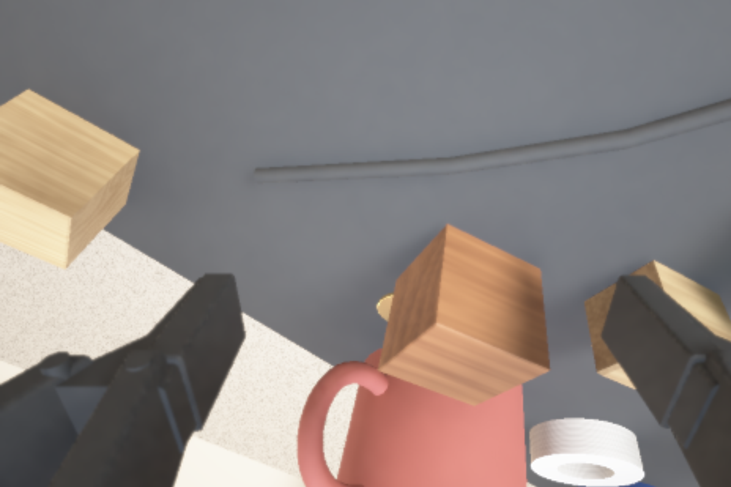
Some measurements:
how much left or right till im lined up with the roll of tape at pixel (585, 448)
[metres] right: 0.10 metres
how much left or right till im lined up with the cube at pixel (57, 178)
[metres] left: 0.11 metres
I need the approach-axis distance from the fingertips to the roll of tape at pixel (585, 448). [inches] 2 inches
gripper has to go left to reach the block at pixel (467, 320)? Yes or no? no
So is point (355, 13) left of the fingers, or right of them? left
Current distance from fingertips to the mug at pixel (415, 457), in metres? 0.09 metres
